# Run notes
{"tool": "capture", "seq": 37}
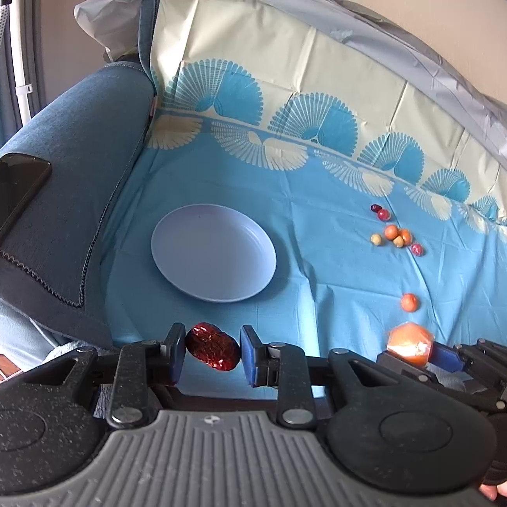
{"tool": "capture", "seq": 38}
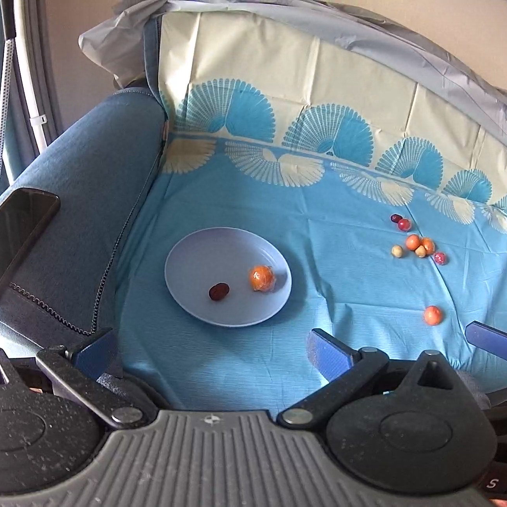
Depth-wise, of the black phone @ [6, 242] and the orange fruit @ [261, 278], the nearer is the black phone.
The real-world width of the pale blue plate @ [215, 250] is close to 19.6 cm.
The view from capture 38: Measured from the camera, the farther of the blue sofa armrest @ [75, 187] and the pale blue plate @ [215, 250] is the pale blue plate.
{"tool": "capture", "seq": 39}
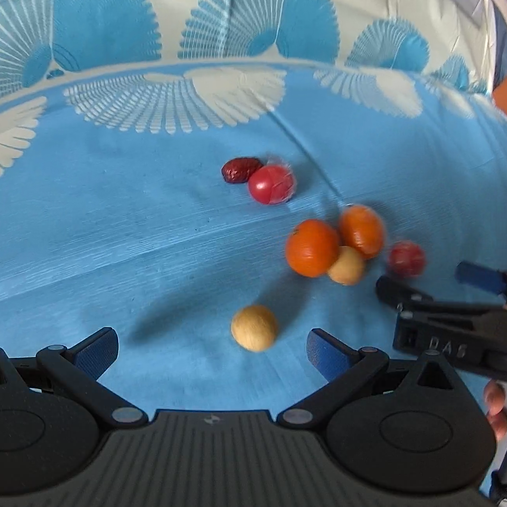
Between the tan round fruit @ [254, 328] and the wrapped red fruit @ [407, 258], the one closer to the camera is the tan round fruit.
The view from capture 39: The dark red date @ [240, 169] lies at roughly 20.5 cm from the camera.
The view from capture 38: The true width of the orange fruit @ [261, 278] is 4.0 cm.
